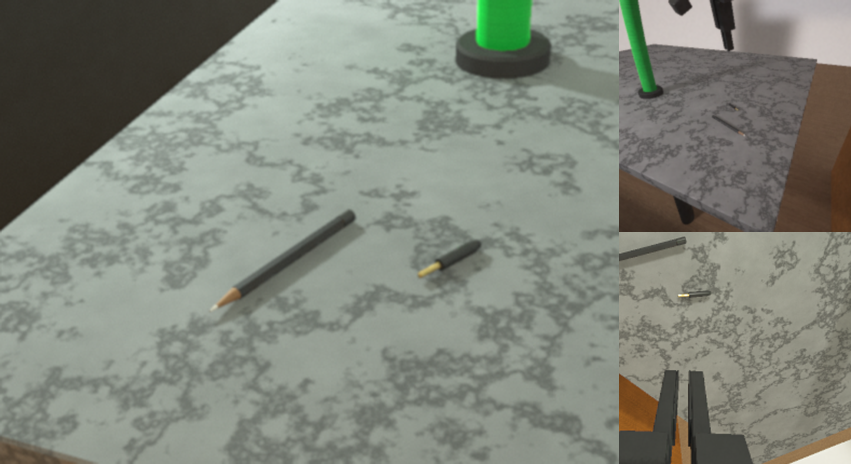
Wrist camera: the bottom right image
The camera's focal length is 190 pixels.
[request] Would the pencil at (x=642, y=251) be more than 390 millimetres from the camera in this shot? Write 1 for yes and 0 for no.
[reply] 0
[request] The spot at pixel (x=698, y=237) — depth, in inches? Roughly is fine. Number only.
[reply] 10
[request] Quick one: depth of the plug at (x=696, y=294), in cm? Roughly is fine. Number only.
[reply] 29
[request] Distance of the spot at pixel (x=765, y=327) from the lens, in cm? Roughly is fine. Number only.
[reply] 40
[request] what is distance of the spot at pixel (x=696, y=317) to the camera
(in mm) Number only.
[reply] 331
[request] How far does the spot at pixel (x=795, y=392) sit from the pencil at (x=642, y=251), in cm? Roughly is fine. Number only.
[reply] 52
